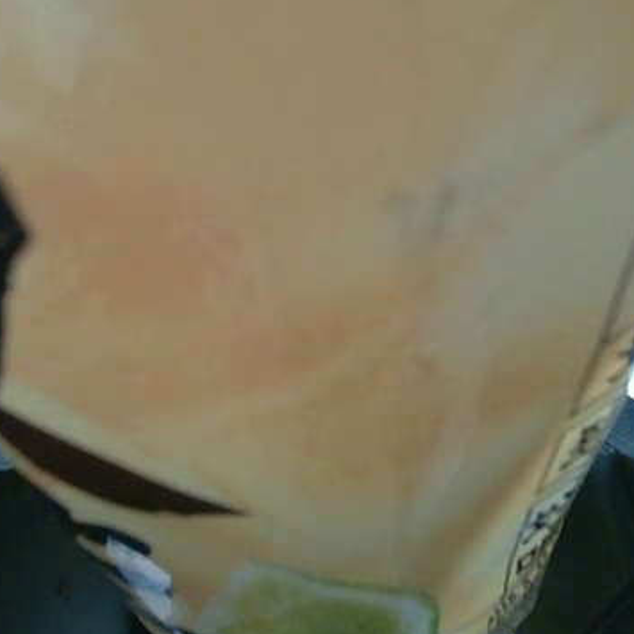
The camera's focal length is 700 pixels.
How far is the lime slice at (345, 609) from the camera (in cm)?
7.6
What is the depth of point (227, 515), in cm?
6.2
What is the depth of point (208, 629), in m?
0.077
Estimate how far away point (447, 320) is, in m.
0.051
